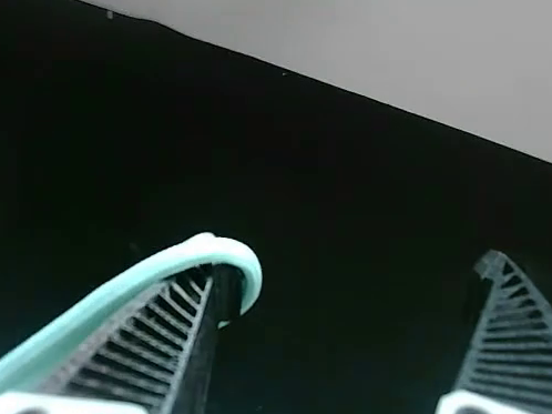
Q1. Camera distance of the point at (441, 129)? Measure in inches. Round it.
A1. around 18 in

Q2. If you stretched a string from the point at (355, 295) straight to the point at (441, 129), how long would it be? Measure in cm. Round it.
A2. around 18 cm

